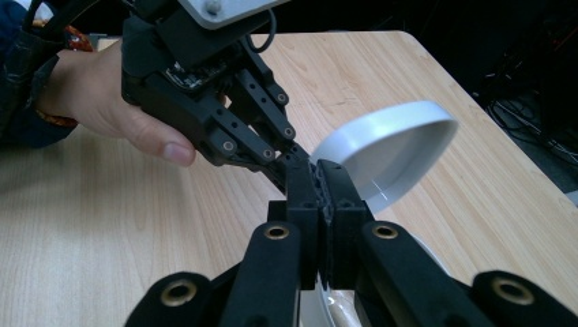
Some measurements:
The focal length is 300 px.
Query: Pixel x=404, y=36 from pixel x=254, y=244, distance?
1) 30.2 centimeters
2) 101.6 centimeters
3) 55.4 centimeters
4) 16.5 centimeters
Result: 3
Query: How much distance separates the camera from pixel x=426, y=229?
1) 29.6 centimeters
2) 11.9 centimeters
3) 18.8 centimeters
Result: 1
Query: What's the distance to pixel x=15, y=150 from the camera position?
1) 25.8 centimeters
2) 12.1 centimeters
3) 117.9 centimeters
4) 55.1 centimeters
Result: 1
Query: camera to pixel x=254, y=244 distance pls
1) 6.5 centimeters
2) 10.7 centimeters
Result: 1
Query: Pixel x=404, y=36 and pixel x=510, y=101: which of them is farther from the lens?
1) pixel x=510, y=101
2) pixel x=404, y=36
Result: 1
